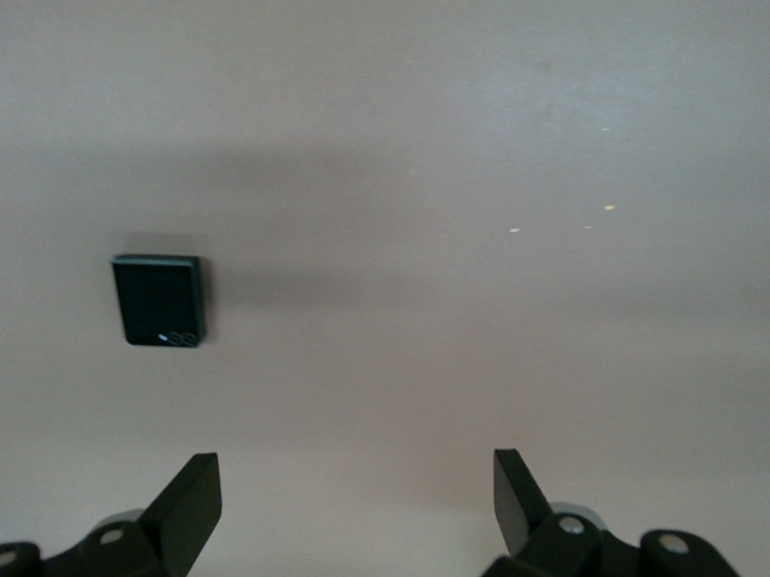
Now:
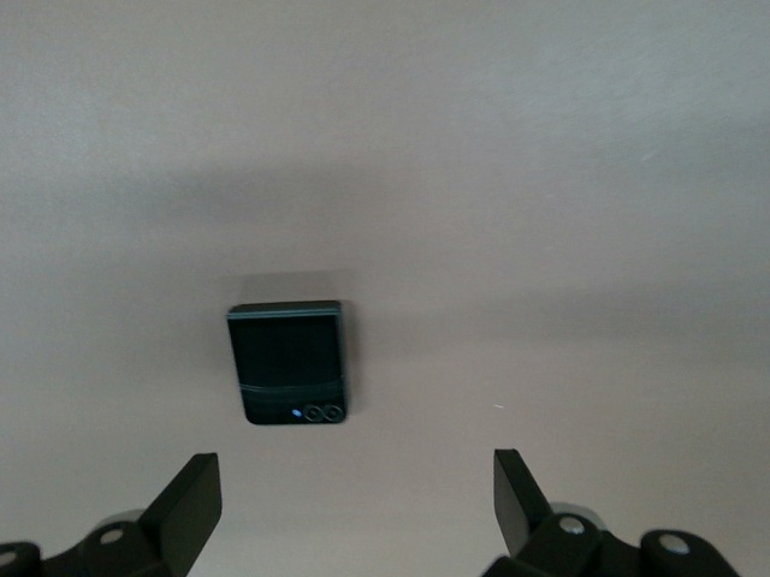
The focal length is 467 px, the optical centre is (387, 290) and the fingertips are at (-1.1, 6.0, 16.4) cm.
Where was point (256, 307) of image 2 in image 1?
[136, 256]
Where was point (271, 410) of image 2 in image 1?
[143, 334]
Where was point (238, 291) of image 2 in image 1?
[124, 244]
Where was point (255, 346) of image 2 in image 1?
[133, 286]
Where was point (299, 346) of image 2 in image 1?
[164, 287]
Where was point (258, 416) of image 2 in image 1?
[134, 338]
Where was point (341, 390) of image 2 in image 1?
[194, 322]
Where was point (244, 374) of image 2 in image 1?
[125, 306]
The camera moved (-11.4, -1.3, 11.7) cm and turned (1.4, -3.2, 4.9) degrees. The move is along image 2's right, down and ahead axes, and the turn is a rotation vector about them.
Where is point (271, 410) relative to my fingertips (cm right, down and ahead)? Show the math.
In image 1: (143, 334)
Lens distortion: small
Without the rotation = (143, 334) rotated by (-1.4, 3.2, -4.9) degrees = (180, 363)
Parallax in x = 180 - 271 = -91 px
Pixels from centre = 180 - 387 = -207 px
Depth = (focal length · move right - pixels from centre · move ahead) / parallax = (467 · (-11.4) - (-207) · 11.7) / (-91) = (-5323.8 - (-2421.9)) / (-91) = -2901.9 / (-91) = 31.9 cm
Right of the camera = (x - centre x) · depth / focal length = (271 - 387) · 31.9 / 467 = -7.9 cm
Down from the camera = (y - centre y) · depth / focal length = (410 - 290) · 31.9 / 467 = 8.2 cm
From the fingertips = (right, down, depth) - fingertips = (-7.9, 8.2, 31.9) - (-1.1, 6.0, 16.4) = (-6.8, 2.2, 15.5) cm
Between the fingers? no
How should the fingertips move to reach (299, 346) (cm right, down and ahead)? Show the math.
In image 1: (164, 287)
Lens distortion: small
Without the rotation = (164, 287) rotated by (-1.4, 3.2, -4.9) degrees = (196, 316)
Parallax in x = 196 - 299 = -103 px
Pixels from centre = 196 - 387 = -191 px
Depth = (focal length · move right - pixels from centre · move ahead) / parallax = (467 · (-11.4) - (-191) · 11.7) / (-103) = (-5323.8 - (-2234.7)) / (-103) = -3089.1 / (-103) = 30.0 cm
Right of the camera = (x - centre x) · depth / focal length = (299 - 387) · 30.0 / 467 = -5.7 cm
Down from the camera = (y - centre y) · depth / focal length = (346 - 290) · 30.0 / 467 = 3.6 cm
From the fingertips = (right, down, depth) - fingertips = (-5.7, 3.6, 30.0) - (-1.1, 6.0, 16.4) = (-4.6, -2.4, 13.6) cm
Between the fingers? no
